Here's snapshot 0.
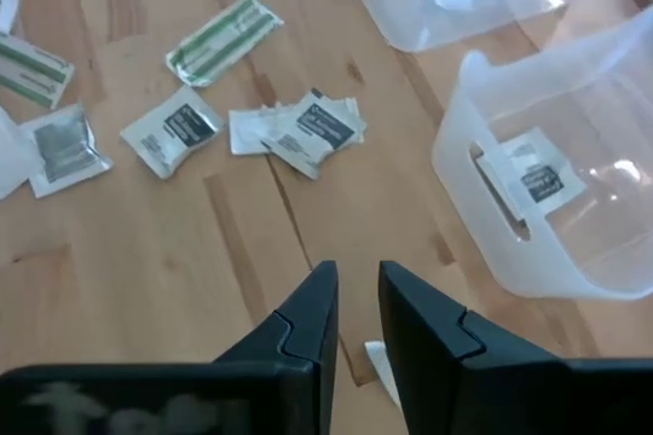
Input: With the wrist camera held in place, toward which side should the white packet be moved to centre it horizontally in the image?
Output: right
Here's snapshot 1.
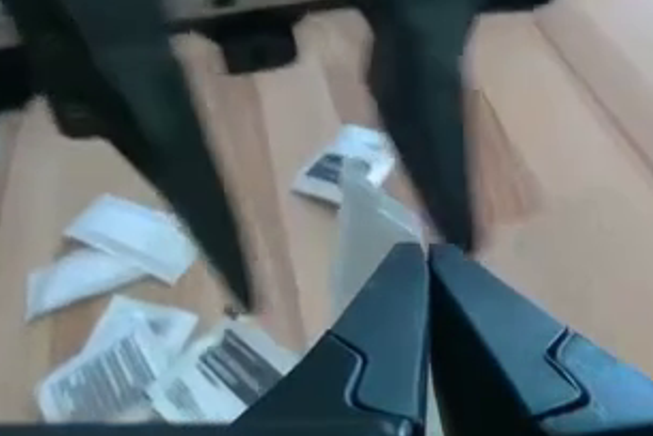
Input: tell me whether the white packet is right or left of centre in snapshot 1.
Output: left
